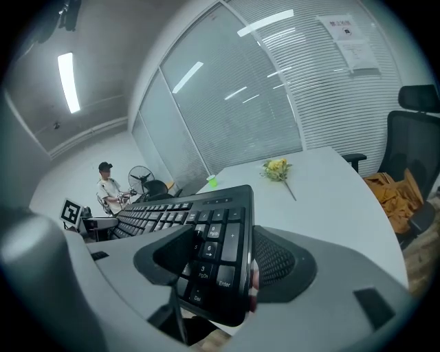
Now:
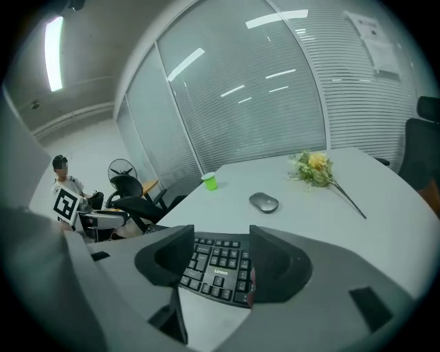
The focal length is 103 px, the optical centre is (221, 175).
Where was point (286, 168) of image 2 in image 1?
[262, 169]
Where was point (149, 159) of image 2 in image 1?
[164, 164]
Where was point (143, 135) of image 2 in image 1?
[158, 145]
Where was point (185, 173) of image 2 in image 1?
[195, 174]
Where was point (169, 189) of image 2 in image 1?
[184, 189]
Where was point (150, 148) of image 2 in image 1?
[165, 155]
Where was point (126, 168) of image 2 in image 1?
[145, 174]
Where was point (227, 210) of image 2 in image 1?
hidden
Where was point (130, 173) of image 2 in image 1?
[148, 178]
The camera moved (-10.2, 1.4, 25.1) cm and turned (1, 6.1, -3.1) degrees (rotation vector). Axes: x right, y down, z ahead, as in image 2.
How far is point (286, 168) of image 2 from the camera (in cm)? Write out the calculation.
In image 1: (262, 169)
Lens distortion: too large to triangulate
Estimated depth ~ 44.9 cm
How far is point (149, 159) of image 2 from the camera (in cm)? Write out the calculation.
In image 1: (164, 164)
Lens distortion: too large to triangulate
Estimated depth ~ 148.4 cm
